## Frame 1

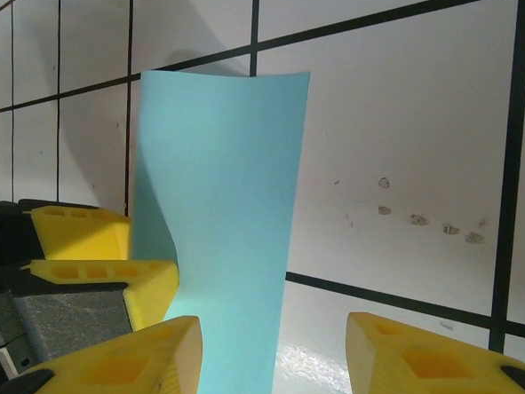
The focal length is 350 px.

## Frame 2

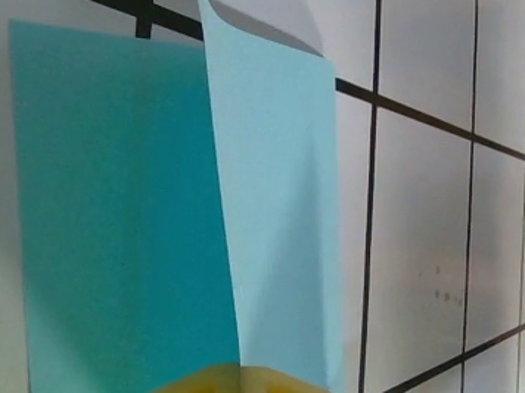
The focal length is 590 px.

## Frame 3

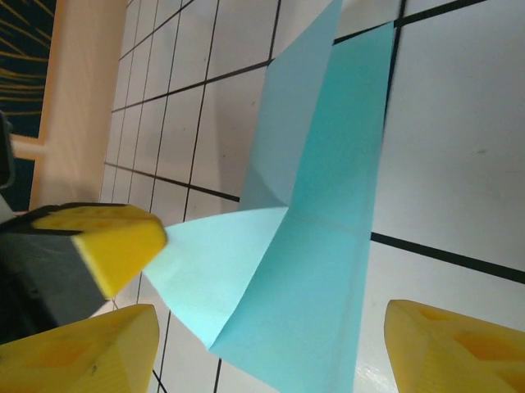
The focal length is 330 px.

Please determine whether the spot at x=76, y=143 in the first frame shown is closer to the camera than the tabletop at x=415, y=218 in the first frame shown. no
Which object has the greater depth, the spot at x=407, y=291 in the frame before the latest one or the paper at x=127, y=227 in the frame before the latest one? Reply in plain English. the spot at x=407, y=291 in the frame before the latest one
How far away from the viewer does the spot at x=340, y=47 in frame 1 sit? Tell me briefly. 13.4 cm or so.
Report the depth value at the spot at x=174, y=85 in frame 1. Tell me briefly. About 19.0 cm from the camera.
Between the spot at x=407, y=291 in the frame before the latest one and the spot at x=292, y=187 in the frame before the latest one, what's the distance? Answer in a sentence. That's roughly 9.0 cm.
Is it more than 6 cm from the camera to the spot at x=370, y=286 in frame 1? yes
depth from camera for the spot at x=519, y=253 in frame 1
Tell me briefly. Approximately 10.1 cm.
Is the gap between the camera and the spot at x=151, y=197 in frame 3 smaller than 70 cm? yes
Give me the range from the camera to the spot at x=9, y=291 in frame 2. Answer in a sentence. Its depth is about 9.1 cm.
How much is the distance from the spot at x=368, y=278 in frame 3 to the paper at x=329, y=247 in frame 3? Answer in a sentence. I get 2.7 cm.
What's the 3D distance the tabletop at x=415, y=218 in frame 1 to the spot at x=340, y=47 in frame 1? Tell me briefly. About 7.0 cm.
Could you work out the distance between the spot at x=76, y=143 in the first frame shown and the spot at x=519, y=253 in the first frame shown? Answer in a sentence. The distance is about 27.6 cm.
